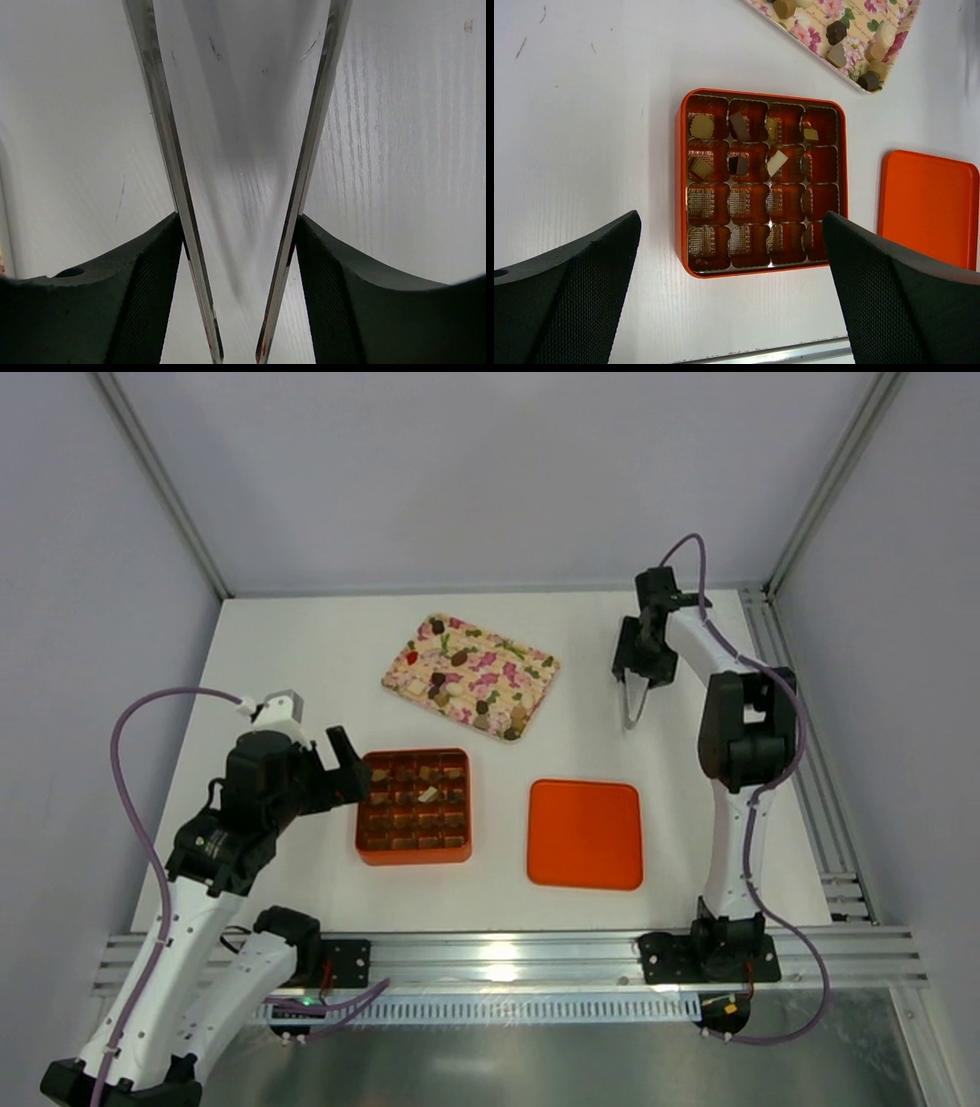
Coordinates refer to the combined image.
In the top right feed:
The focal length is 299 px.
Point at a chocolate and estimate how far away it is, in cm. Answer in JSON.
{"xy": [777, 161], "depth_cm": 34.1}
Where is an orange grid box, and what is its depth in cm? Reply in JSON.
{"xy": [677, 182], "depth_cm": 29.8}
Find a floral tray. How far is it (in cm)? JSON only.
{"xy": [797, 31], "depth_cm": 38.0}
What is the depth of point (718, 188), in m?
0.331
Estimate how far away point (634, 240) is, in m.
0.140
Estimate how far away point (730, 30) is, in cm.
35.5
